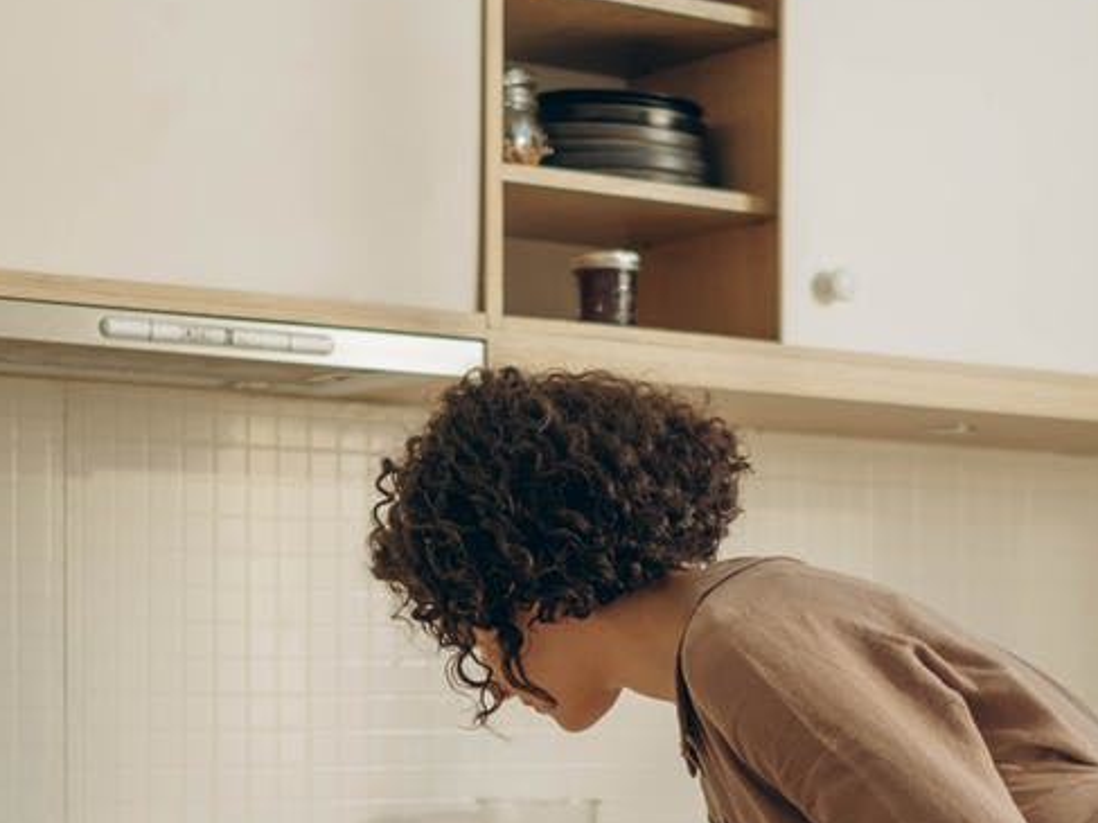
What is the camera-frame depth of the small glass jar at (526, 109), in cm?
297.5
